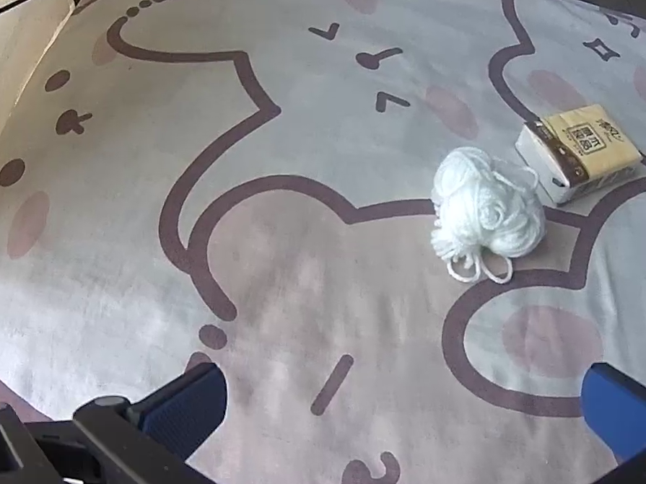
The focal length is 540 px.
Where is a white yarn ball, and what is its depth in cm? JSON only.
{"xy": [486, 209], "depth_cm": 27.7}
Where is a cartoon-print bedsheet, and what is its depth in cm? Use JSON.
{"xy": [206, 177], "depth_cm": 31.4}
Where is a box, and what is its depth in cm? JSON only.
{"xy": [575, 151], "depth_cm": 33.5}
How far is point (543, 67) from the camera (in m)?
0.42
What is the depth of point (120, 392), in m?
0.24
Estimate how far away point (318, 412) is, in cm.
25.4
